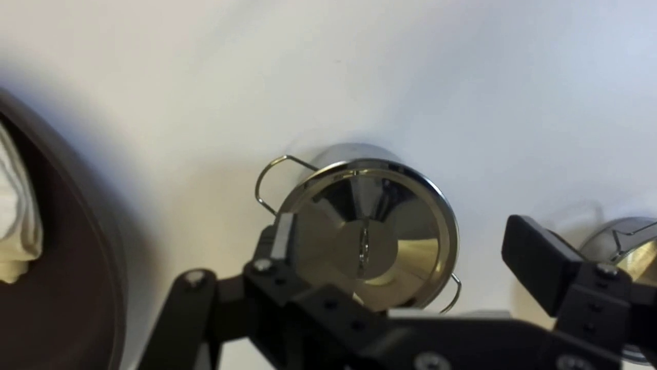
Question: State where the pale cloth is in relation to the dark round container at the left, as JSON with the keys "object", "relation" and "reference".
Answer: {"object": "pale cloth", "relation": "in", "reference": "dark round container"}

Question: Let me know how far beyond the lid near 382,241 the spot at 476,86 sits along the viewing direction.
Answer: 4 centimetres

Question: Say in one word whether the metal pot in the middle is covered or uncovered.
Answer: Covered

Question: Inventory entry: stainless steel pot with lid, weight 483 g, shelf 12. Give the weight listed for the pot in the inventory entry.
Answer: 483 g

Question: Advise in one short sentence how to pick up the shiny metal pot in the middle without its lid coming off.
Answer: Hold it by both side handles and keep it level.

